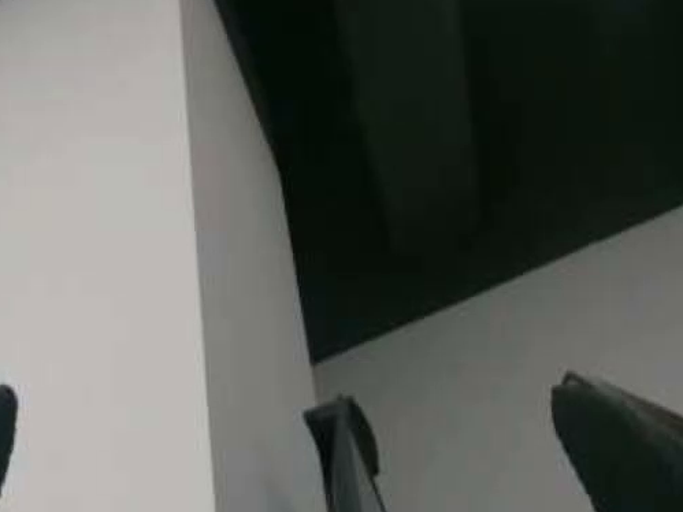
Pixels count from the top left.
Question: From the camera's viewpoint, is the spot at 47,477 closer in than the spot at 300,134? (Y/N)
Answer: Y

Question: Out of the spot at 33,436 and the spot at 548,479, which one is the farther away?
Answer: Farther: the spot at 548,479

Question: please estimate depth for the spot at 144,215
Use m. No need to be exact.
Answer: It's about 1.2 m away.

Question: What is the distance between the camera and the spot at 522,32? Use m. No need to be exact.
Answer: 2.6 m.

